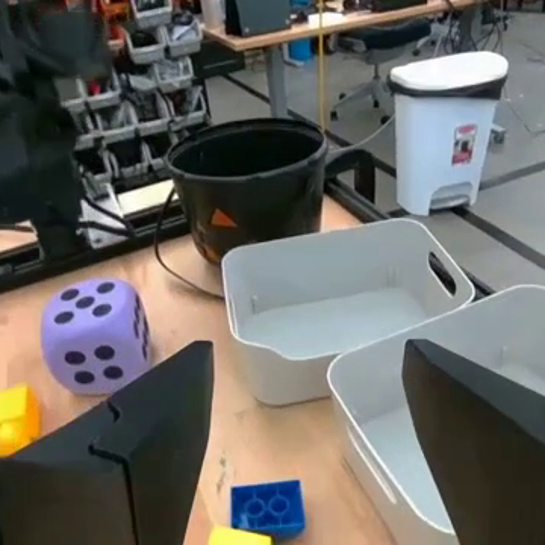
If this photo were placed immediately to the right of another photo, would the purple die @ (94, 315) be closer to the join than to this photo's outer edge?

yes

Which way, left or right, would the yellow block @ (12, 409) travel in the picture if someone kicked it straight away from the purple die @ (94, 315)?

left

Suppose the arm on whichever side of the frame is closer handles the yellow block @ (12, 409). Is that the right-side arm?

no

